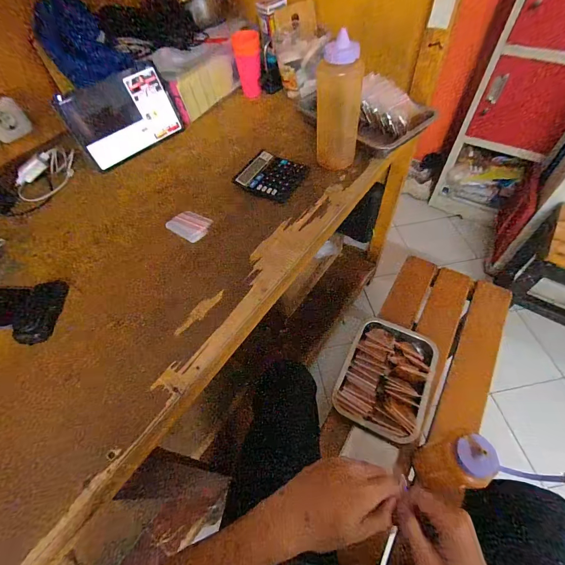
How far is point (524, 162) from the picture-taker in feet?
4.290

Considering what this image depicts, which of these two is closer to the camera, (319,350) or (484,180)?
(319,350)

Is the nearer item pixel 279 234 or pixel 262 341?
pixel 279 234

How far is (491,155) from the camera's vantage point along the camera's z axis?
1.392 m

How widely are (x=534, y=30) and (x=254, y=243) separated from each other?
1.294m

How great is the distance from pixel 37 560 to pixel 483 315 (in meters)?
0.961

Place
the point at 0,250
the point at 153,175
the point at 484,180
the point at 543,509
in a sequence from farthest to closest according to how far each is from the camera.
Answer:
the point at 484,180 → the point at 153,175 → the point at 0,250 → the point at 543,509

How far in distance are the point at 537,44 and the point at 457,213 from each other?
72.1cm

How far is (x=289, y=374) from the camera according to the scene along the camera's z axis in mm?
1083

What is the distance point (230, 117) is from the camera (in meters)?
0.830

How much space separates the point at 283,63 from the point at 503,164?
1.150m

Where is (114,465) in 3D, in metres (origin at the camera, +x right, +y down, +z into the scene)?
(-0.204, 0.222, 0.369)

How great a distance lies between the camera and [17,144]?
74.7 centimetres

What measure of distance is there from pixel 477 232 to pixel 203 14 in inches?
59.92

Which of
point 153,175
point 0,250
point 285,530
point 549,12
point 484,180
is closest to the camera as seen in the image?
point 285,530

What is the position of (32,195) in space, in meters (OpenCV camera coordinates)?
(-0.563, -0.197, 0.686)

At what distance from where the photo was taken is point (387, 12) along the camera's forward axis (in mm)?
696

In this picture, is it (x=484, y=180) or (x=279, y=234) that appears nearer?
(x=279, y=234)

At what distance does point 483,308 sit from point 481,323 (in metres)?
0.040

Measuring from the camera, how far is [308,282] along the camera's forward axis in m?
1.204

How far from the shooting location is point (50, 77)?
74.0 centimetres

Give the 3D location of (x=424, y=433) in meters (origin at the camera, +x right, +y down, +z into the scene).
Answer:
(0.304, 0.322, 0.650)

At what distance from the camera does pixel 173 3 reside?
784 mm
